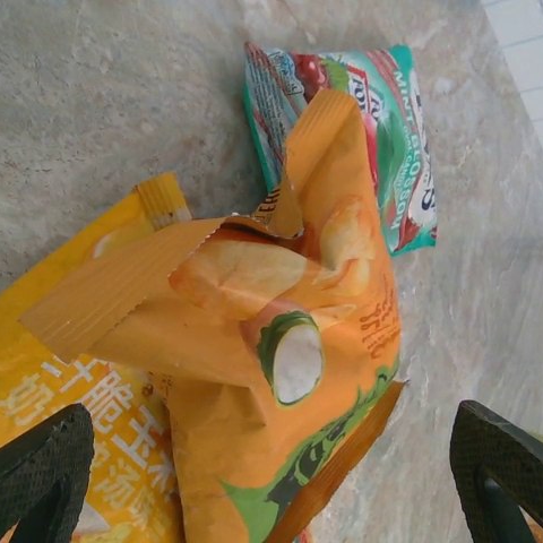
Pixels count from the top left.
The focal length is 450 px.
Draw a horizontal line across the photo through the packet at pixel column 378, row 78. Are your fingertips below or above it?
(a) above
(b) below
b
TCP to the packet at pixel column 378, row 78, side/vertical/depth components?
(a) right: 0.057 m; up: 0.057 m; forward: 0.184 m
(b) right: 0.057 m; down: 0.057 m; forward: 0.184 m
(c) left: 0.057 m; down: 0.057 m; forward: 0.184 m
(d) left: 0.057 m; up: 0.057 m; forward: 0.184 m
a
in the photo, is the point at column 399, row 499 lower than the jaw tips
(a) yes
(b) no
a
